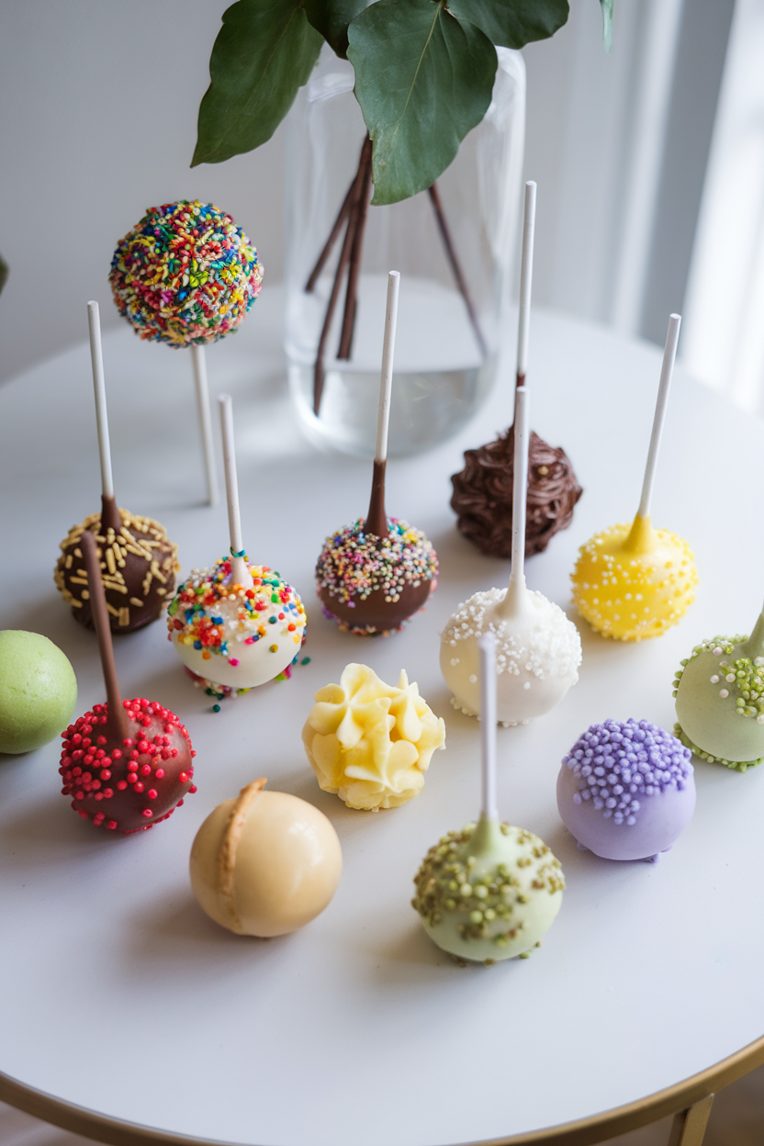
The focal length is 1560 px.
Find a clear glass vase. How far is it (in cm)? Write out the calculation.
Pixel: (420, 257)
Edge pixels: (392, 453), (499, 50)
Size in pixels = sqrt((499 - 392)^2 + (453 - 50)^2) = 417 px
Physical size ≈ 15.8 cm
Distance from the camera = focal length * physical size / size in pixels = 1560 * 15.8 / 417 = 59.1 cm
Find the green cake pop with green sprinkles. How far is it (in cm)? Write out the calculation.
Pixel: (489, 869)
Edge pixels: (487, 962), (489, 633)
Size in pixels = sqrt((489 - 487)^2 + (962 - 633)^2) = 329 px
Physical size ≈ 8.4 cm
Distance from the camera = focal length * physical size / size in pixels = 1560 * 8.4 / 329 = 39.8 cm
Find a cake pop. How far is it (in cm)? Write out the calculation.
Pixel: (499, 454)
Edge pixels: (510, 554), (533, 185)
Size in pixels = sqrt((533 - 510)^2 + (554 - 185)^2) = 370 px
Physical size ≈ 12.6 cm
Distance from the camera = focal length * physical size / size in pixels = 1560 * 12.6 / 370 = 53.1 cm
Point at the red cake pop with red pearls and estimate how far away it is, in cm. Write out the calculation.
Pixel: (123, 744)
Edge pixels: (86, 533), (139, 831)
Size in pixels = sqrt((139 - 86)^2 + (831 - 533)^2) = 303 px
Physical size ≈ 8.4 cm
Distance from the camera = focal length * physical size / size in pixels = 1560 * 8.4 / 303 = 43.2 cm
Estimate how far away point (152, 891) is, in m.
0.435
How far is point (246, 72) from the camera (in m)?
0.505
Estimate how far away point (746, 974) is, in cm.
41.5
